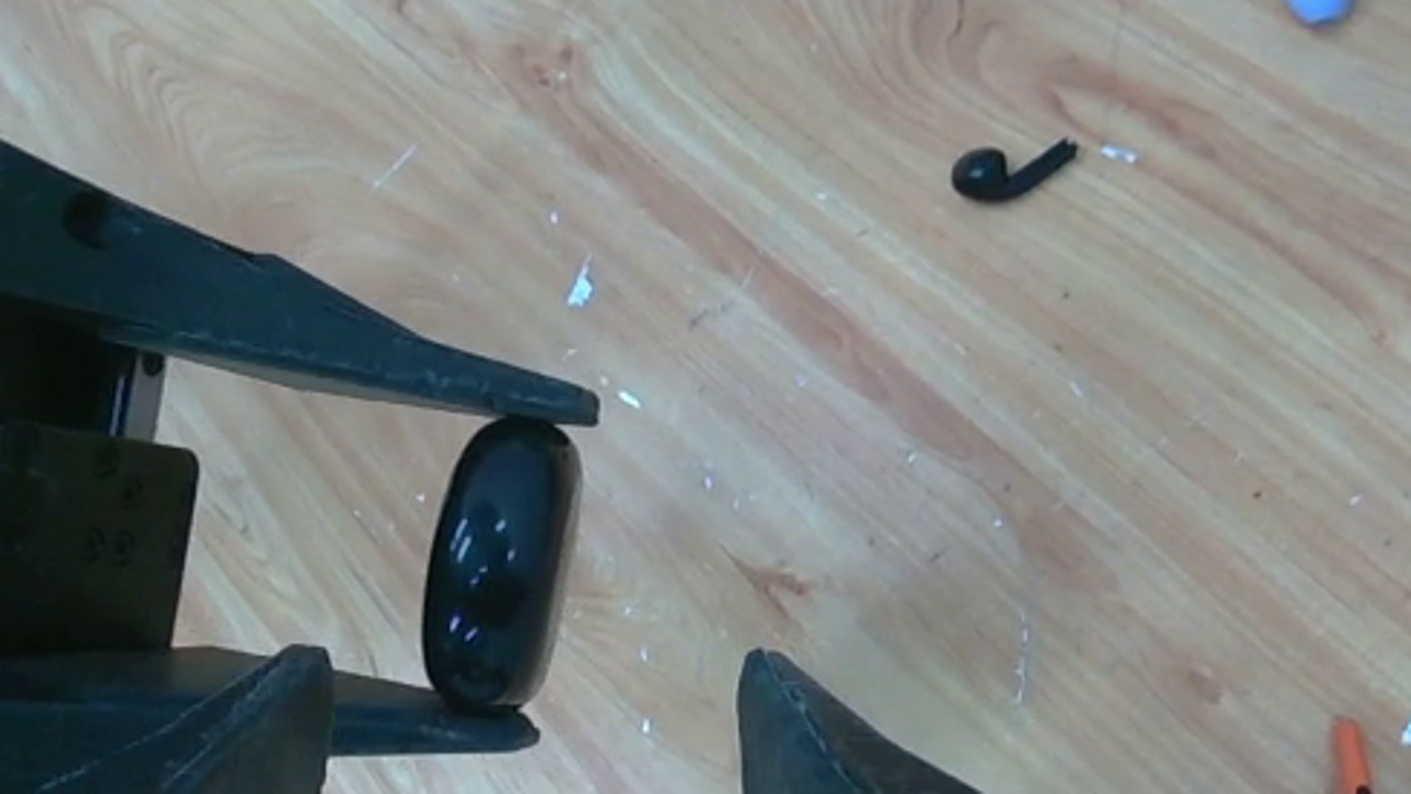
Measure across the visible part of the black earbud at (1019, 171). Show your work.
Real size ≈ 2.8 cm
Edges: (952, 178), (1059, 167)
Size in pixels = sqrt((1059 - 952)^2 + (178 - 167)^2) = 108 px
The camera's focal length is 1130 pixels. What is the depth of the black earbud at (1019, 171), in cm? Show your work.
Distance = focal length * real size / size in pixels = 1130 * 2.8 / 108 = 29.3 cm
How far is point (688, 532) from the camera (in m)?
0.336
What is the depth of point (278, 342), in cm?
16.2
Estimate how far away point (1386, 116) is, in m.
0.277
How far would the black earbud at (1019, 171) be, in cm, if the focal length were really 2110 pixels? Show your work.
Distance = focal length * real size / size in pixels = 2110 * 2.8 / 108 = 54.7 cm
